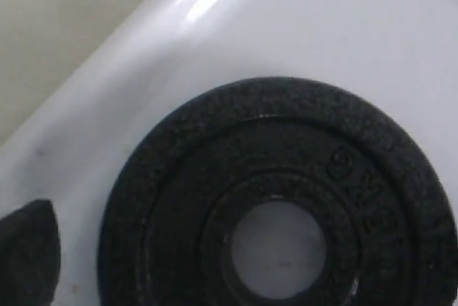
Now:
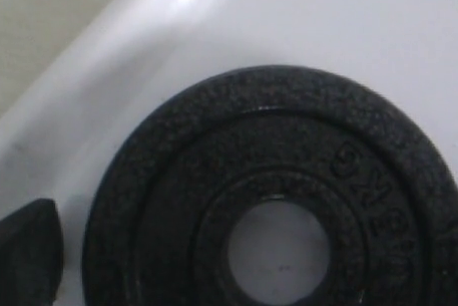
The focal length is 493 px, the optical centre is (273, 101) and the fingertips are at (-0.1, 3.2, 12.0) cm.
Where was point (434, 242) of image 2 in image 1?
[421, 238]
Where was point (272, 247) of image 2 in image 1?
[270, 245]
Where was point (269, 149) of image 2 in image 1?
[269, 154]
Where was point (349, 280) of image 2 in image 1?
[343, 273]
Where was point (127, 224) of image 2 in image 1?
[139, 222]
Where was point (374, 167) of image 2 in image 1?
[366, 169]
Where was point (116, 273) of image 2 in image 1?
[128, 267]
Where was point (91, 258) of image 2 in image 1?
[106, 253]
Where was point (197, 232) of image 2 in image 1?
[203, 230]
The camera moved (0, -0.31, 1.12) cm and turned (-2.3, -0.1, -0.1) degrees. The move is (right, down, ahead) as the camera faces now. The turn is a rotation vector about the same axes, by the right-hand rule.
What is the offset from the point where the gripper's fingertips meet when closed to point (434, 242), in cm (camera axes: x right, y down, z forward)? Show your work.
In image 1: (421, 238)
Lens distortion: small
Corrected for the turn = (421, 238) rotated by (2.3, 0.1, 0.1) degrees = (420, 217)
Parallax in y = 217 - 242 = -25 px
Pixels from centre = 217 - 101 = 116 px
Depth = (focal length * move down - pixels from centre * move ahead) / parallax = (493 * (-0.31) - 116 * 1.12) / (-25) = (-152.83 - 129.92) / (-25) = -282.75 / (-25) = 11.3 cm
Right of the camera = (x - centre x) * depth / focal length = (434 - 273) * 11.3 / 493 = 3.7 cm
Down from the camera = (y - centre y) * depth / focal length = (242 - 101) * 11.3 / 493 = 3.2 cm
Offset = (right, down, depth) - fingertips = (3.7, 3.2, 11.3) - (-0.1, 3.2, 12.0) = (3.8, 0.0, -0.7) cm
Between the fingers? maybe
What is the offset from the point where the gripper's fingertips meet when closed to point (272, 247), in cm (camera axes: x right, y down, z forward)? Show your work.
In image 1: (270, 245)
Lens distortion: small
Corrected for the turn = (270, 245) rotated by (2.3, 0.1, 0.1) degrees = (271, 224)
Parallax in y = 224 - 247 = -23 px
Pixels from centre = 224 - 101 = 123 px
Depth = (focal length * move down - pixels from centre * move ahead) / parallax = (493 * (-0.31) - 123 * 1.12) / (-23) = (-152.83 - 137.76) / (-23) = -290.59 / (-23) = 12.6 cm
Right of the camera = (x - centre x) * depth / focal length = (272 - 273) * 12.6 / 493 = 0.0 cm
Down from the camera = (y - centre y) * depth / focal length = (247 - 101) * 12.6 / 493 = 3.7 cm
Offset = (right, down, depth) - fingertips = (0.0, 3.7, 12.6) - (-0.1, 3.2, 12.0) = (0.1, 0.5, 0.6) cm
Between the fingers? yes
